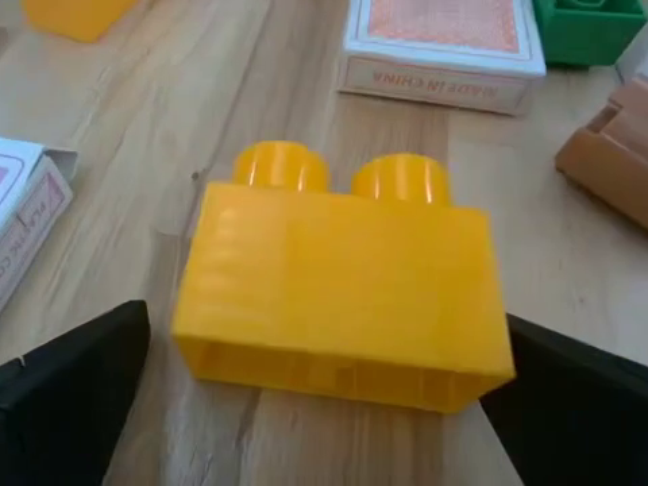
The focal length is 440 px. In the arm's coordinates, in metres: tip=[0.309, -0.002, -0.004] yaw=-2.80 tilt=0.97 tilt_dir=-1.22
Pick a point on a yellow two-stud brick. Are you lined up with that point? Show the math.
Yellow two-stud brick: at (346, 292)
Spot straight below the gripper: (307, 323)
Offset right in the image ≈ 0.006 m
Offset up in the image ≈ -0.006 m (measured in the arm's xy plane; from this camera angle, the point appears above the landing spot)
Image right, in the arm's axes = (cos(yaw), sin(yaw)) = (cos(-2.80), sin(-2.80)) = (-0.942, -0.335)
Image up, in the arm's axes = (-sin(yaw), cos(yaw)) = (0.335, -0.942)
Move = offset right × image right + offset up × image up = 0.006 × (-0.942, -0.335) + (-0.006) × (0.335, -0.942) = (-0.008, 0.004) m
Goal = tip + move = (0.309, -0.002) + (-0.008, 0.004) = (0.301, 0.002) m
Length of the move = √((-0.008)² + 0.004²) = 0.009 m
Lined up (within 0.02 m)? 0.009 < 0.02, so yes
